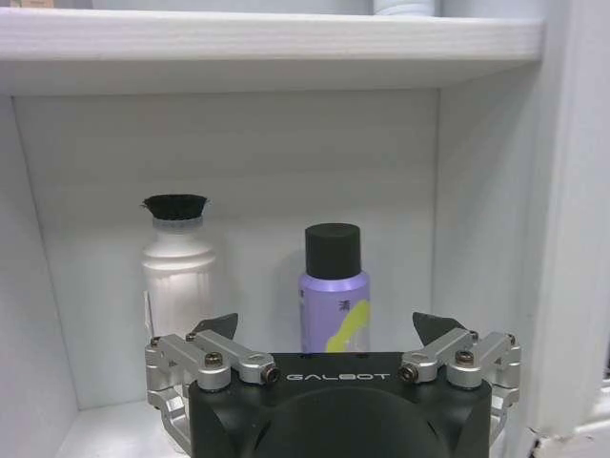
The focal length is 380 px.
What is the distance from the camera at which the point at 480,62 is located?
0.564 ft

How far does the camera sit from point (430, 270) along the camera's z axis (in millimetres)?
289

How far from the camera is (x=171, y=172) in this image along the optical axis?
235 millimetres

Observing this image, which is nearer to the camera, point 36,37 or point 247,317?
point 36,37

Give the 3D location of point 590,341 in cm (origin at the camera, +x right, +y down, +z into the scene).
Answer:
(14.3, 5.5, 18.8)

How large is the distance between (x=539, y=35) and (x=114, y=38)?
17.9cm

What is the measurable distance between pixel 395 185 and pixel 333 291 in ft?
0.325

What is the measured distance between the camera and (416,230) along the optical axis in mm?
280

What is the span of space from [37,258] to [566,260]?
0.285 metres

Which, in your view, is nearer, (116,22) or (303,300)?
(116,22)

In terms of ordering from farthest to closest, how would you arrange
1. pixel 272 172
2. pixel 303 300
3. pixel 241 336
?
pixel 241 336 > pixel 272 172 > pixel 303 300

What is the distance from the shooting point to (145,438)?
22.7 cm

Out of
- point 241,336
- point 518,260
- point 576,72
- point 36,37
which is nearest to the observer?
point 36,37

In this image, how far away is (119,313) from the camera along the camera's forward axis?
0.246 metres

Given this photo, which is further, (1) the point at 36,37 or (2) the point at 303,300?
(2) the point at 303,300

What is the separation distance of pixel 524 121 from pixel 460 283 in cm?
11.3

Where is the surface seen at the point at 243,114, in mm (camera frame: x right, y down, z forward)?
(-41, -76, 236)

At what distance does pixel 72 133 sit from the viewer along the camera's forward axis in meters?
0.218

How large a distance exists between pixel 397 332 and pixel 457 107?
172mm

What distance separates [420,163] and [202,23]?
17.9 centimetres

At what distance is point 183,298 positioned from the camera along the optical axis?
0.192m

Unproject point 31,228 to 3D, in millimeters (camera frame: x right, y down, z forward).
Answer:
(-161, -3, 213)

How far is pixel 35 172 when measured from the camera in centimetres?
21.7
